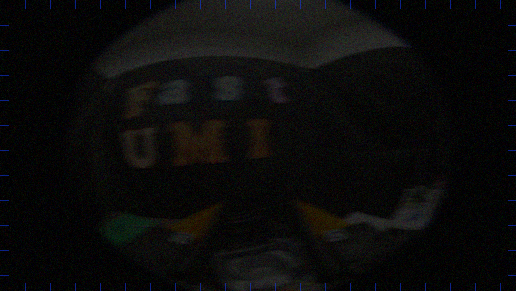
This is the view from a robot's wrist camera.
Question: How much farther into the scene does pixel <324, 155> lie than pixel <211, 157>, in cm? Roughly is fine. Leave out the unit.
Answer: 21

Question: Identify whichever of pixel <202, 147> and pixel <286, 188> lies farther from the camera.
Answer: pixel <286, 188>

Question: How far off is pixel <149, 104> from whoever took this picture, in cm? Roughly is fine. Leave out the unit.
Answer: 74

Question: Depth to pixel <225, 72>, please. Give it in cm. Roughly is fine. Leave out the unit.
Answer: 96

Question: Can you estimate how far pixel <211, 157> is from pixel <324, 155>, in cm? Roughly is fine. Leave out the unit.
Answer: 94

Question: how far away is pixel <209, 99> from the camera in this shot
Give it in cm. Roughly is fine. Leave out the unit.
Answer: 91

